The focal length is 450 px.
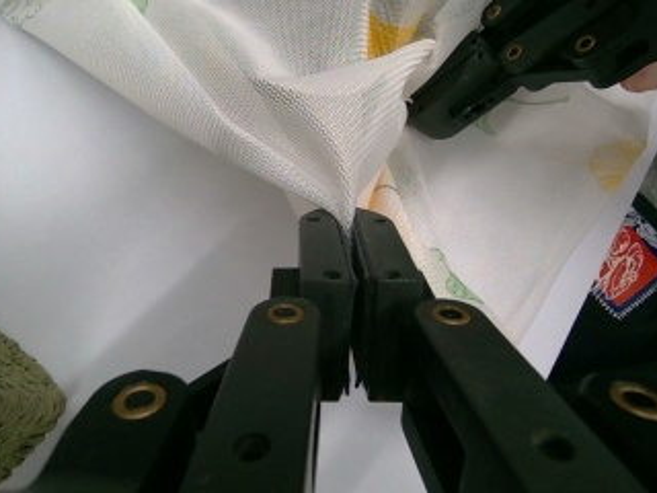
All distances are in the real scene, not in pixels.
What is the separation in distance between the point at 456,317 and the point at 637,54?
0.108 meters

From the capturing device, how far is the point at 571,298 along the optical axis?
0.199 m

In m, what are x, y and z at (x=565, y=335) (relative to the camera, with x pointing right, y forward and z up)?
(0.100, 0.191, -0.038)

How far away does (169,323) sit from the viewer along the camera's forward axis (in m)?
0.143

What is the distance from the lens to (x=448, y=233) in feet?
0.616

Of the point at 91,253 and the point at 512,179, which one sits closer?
the point at 91,253

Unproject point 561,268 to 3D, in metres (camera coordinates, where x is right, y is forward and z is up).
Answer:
(0.105, 0.204, -0.010)

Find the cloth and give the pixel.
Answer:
[288,93]

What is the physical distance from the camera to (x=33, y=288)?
134 millimetres

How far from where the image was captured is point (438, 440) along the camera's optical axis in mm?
71

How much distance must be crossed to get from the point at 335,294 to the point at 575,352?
24.0 centimetres

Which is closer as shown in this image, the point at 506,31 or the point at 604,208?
the point at 506,31

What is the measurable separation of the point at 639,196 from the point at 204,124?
0.320 metres

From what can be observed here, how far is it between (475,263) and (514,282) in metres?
0.020

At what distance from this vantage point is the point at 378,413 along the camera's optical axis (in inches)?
6.03

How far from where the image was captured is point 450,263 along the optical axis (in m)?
0.184

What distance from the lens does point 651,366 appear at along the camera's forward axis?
0.252m

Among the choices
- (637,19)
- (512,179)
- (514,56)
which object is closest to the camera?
(637,19)
